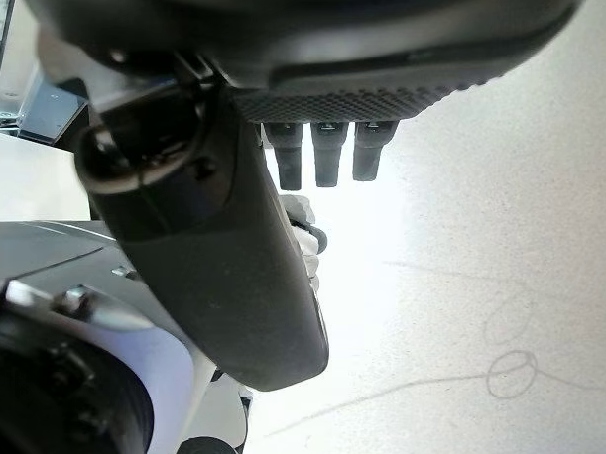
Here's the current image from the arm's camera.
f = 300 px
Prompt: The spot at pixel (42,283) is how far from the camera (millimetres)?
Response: 99 millimeters

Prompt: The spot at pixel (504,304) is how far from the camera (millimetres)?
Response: 615 millimeters

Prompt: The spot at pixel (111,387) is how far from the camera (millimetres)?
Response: 92 millimeters

